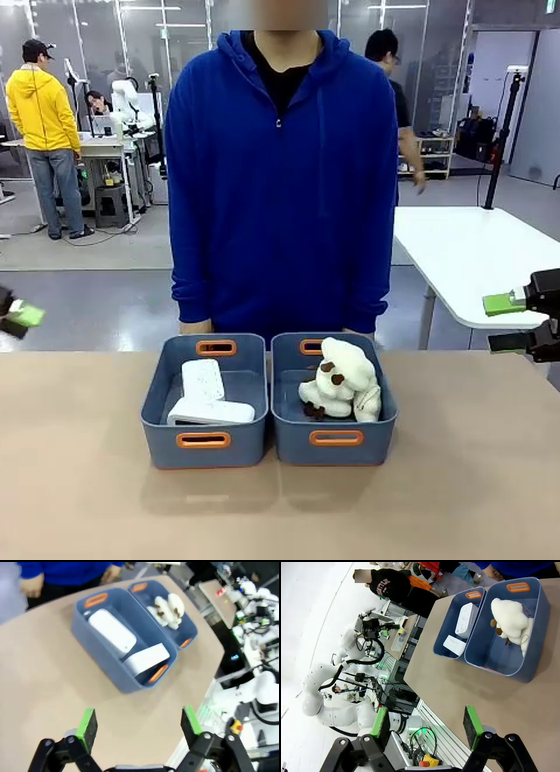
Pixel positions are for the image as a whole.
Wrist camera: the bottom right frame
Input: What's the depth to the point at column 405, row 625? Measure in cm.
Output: 204.3 cm
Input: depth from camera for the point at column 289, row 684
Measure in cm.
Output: 325.7 cm
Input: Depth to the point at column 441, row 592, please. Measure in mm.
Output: 3349 mm
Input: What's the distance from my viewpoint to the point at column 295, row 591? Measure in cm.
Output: 295.9 cm
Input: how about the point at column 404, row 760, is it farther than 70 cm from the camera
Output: yes
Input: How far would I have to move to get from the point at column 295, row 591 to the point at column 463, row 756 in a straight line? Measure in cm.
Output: 499.7 cm
